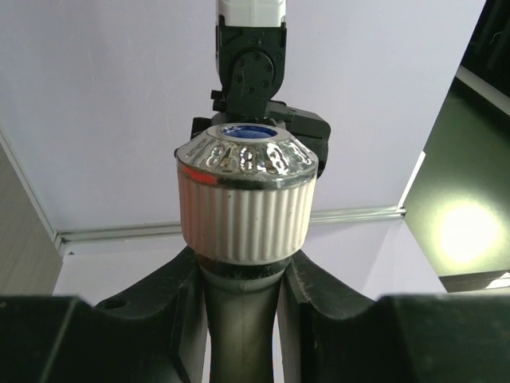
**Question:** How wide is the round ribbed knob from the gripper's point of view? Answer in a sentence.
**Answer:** The real width of the round ribbed knob is roughly 3.7 cm.

